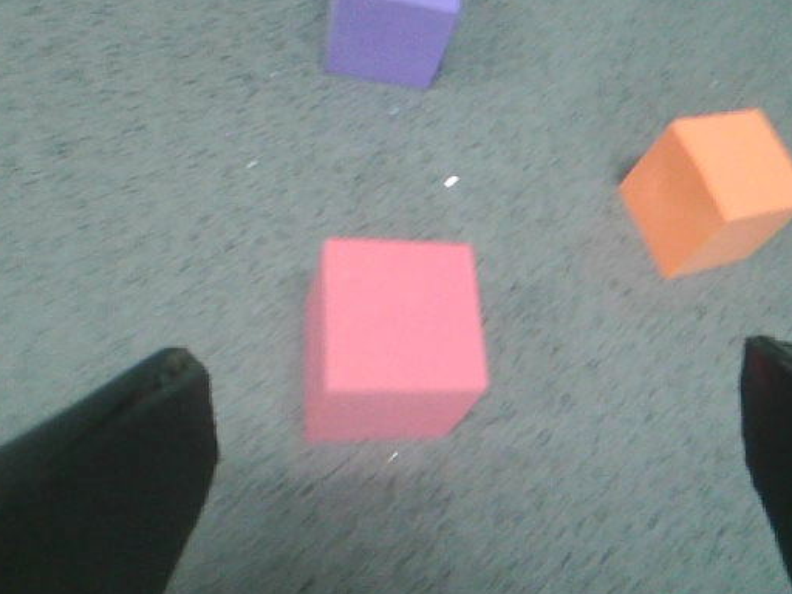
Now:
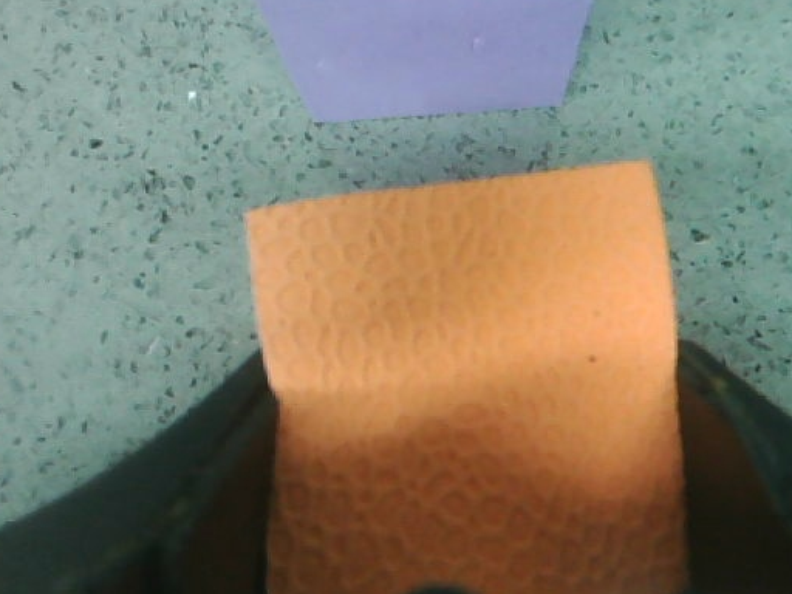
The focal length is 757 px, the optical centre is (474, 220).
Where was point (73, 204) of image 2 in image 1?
[208, 78]
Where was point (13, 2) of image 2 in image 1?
out of view
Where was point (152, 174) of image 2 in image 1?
[245, 75]
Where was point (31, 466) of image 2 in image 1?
[183, 166]
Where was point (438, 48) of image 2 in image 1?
[386, 41]
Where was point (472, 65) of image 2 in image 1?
[396, 55]
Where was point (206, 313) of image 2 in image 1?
[266, 129]
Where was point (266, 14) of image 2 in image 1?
[333, 9]
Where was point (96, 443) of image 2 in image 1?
[214, 163]
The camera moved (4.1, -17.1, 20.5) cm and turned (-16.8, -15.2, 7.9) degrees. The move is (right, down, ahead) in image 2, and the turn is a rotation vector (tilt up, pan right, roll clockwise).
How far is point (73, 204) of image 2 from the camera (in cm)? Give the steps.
Same point in image 1: (208, 78)
Lens distortion: small
With the camera's turn undone = (208, 78) rotated by (16.8, 15.2, -7.9) degrees = (372, -129)
Shift in y = -129 - 204 = -333 px
Pixels from centre = -129 - 220 = -349 px
Depth = (focal length * move down - pixels from centre * move ahead) / shift = (757 * (-17.1) - (-349) * 20.5) / (-333) = (-12944.7 - (-7154.5)) / (-333) = -5790.2 / (-333) = 17.4 cm
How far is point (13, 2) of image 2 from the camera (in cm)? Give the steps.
Same point in image 1: out of view, so can't triangulate
Depth by eye: about 19.0 cm
